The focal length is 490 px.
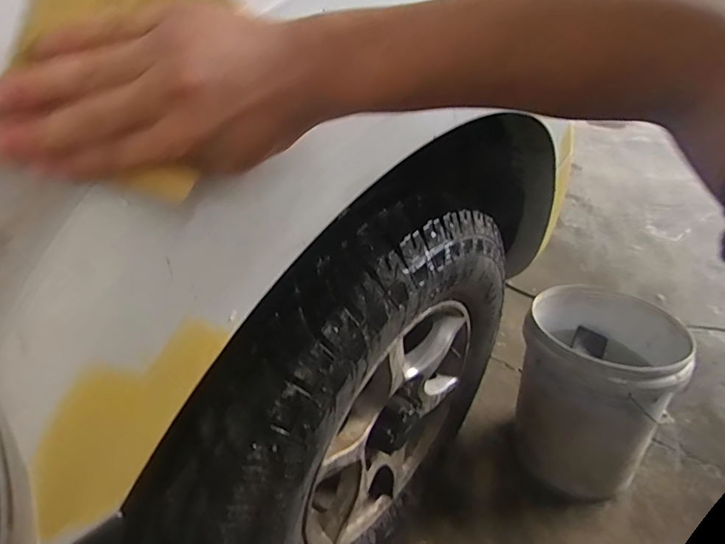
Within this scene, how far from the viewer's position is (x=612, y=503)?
1.074 m

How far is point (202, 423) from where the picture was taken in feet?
1.612

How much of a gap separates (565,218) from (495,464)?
171.7 cm

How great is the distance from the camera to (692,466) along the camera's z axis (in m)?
1.185

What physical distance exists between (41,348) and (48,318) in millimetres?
19

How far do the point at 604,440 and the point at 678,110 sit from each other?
958 millimetres

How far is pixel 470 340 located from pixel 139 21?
0.790 m

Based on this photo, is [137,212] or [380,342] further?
[380,342]

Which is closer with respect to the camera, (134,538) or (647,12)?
(647,12)

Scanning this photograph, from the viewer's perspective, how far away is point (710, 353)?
1561 millimetres

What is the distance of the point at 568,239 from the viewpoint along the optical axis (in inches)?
88.81

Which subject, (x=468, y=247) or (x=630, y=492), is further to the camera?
(x=630, y=492)

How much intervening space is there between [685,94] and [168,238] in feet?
1.033

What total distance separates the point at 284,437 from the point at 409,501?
57.7 cm

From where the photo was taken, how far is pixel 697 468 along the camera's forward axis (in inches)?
46.37

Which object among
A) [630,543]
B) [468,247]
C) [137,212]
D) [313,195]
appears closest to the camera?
[137,212]

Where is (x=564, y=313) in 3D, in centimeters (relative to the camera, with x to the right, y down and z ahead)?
(48.8, 10.1, 118.5)

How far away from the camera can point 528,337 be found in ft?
3.437

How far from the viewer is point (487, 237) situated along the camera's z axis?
29.50 inches

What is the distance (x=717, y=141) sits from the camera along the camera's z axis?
0.282m

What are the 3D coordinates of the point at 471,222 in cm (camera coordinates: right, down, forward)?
(15.4, -7.1, 69.5)

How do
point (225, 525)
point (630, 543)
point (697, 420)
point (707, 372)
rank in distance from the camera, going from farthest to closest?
point (707, 372) → point (697, 420) → point (630, 543) → point (225, 525)

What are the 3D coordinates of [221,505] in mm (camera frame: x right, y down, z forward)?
(-142, 235, 492)
